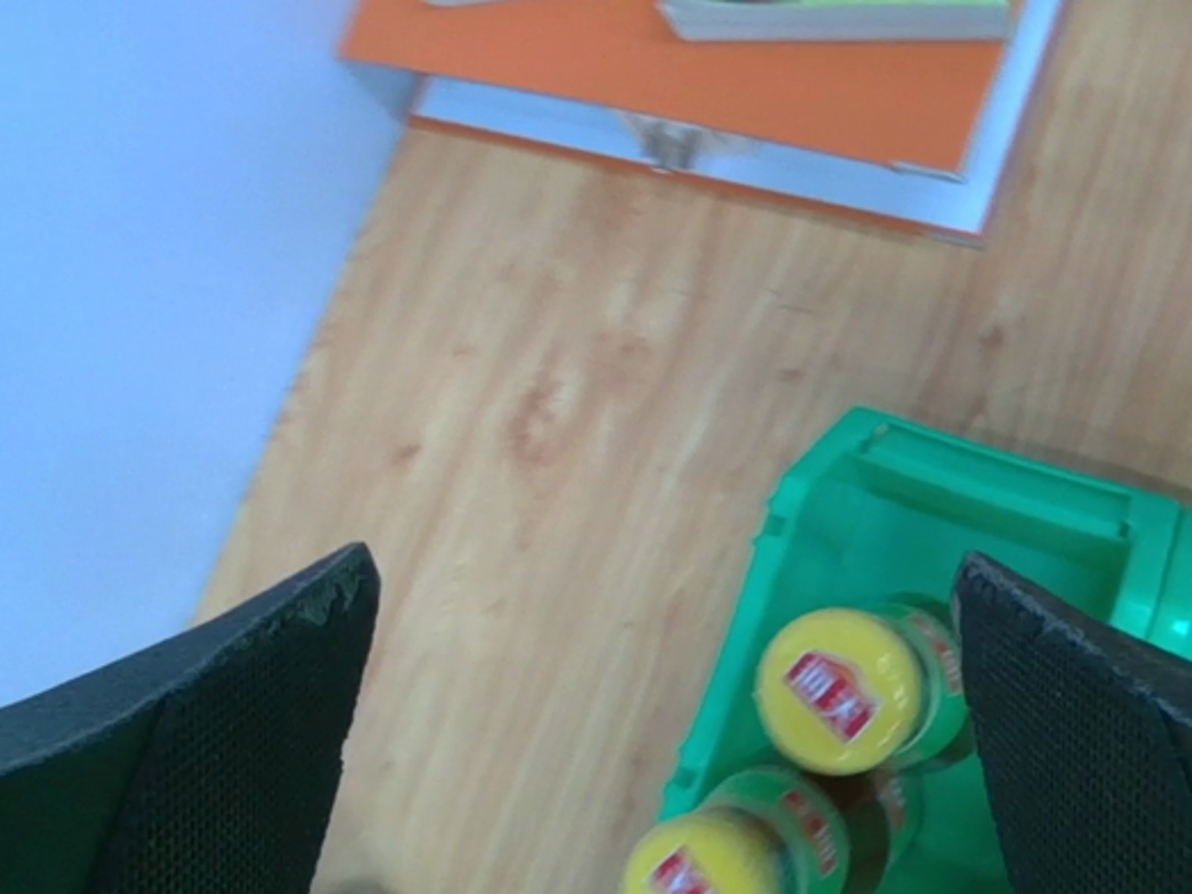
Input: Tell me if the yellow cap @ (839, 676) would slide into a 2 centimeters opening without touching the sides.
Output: no
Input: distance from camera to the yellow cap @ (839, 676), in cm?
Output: 20.3
